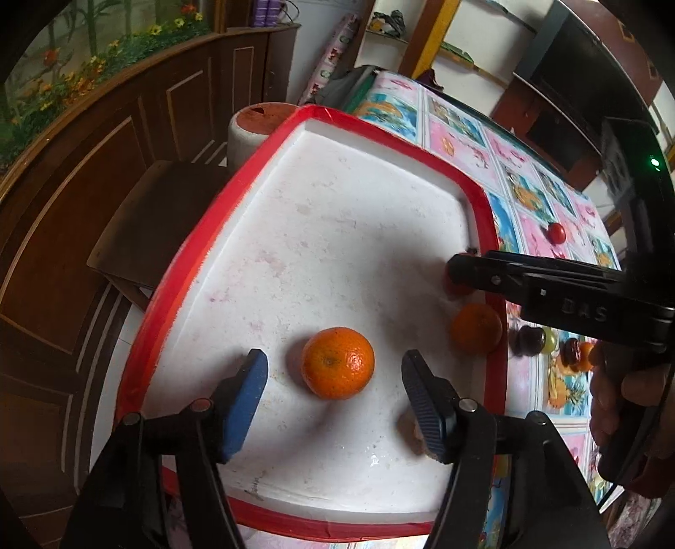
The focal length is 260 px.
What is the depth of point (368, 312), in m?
0.160
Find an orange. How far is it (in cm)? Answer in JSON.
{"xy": [338, 363], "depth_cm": 11.0}
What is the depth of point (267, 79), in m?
1.006
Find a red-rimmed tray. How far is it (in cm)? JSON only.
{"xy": [198, 262], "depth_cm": 12.8}
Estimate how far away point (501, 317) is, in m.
0.161
